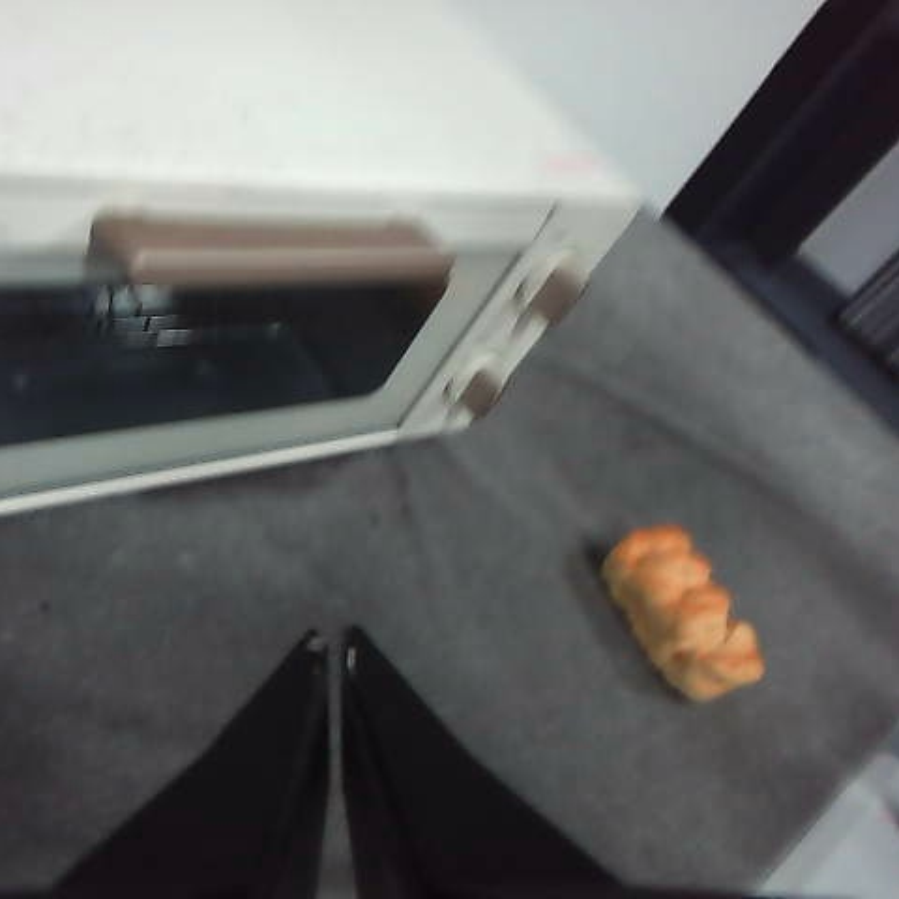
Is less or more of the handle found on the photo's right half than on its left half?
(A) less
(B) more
(A) less
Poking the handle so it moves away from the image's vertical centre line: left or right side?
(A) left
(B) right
(B) right
